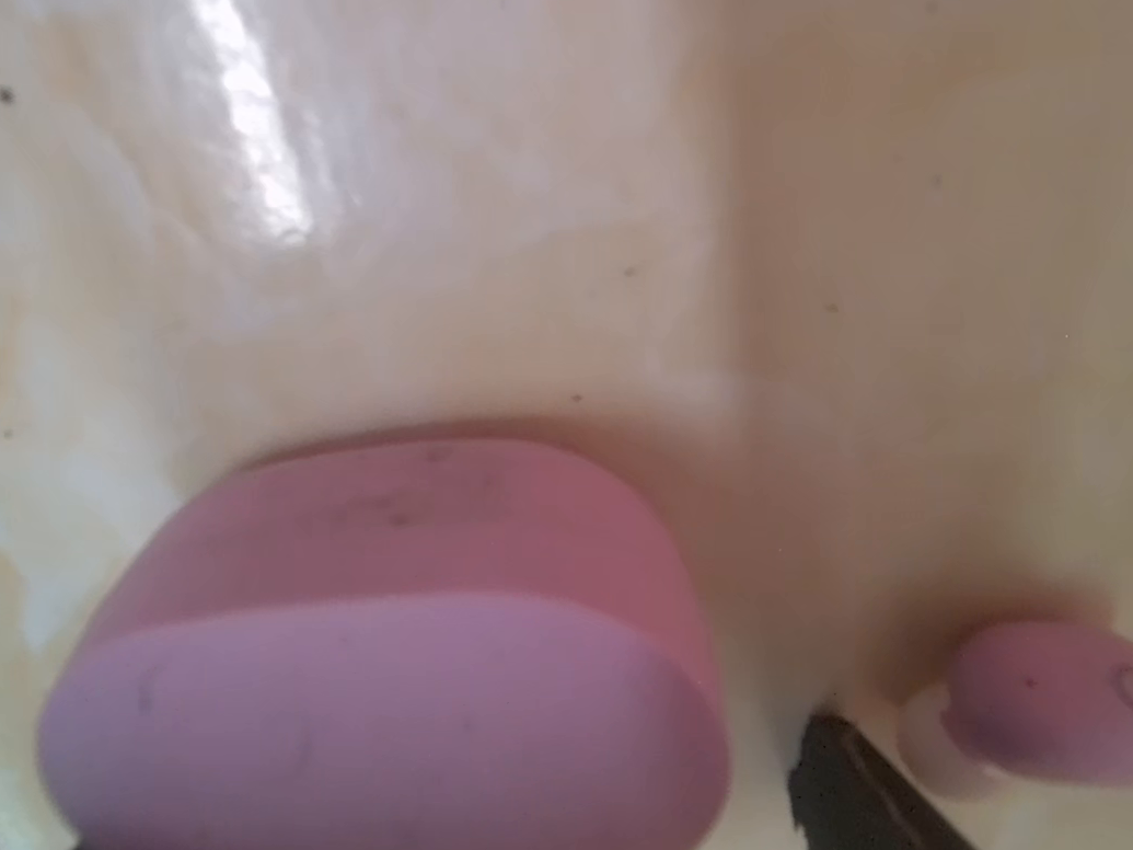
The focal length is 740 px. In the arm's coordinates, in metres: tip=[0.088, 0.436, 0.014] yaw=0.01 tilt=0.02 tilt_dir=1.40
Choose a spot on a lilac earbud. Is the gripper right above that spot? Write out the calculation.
Lilac earbud: pixel (1058, 708)
Going straight down, the gripper lands at: (515, 751)
Offset right in the image ≈ 0.057 m
Offset up in the image ≈ 0.022 m
Image right, in the arm's axes = (cos(yaw), sin(yaw)) = (cos(0.01), sin(0.01)) = (1.000, 0.010)
Image up, in the arm's axes = (-sin(yaw), cos(yaw)) = (-0.010, 1.000)
Move = offset right × image right + offset up × image up = 0.057 × (1.000, 0.010) + 0.022 × (-0.010, 1.000) = (0.057, 0.023) m
Goal = tip + move = (0.088, 0.436) + (0.057, 0.023) = (0.145, 0.459) m
Distance to move = √(0.057² + 0.023²) = 0.061 m
Lined up (within 0.02 m)? 0.061 ≥ 0.02, so no
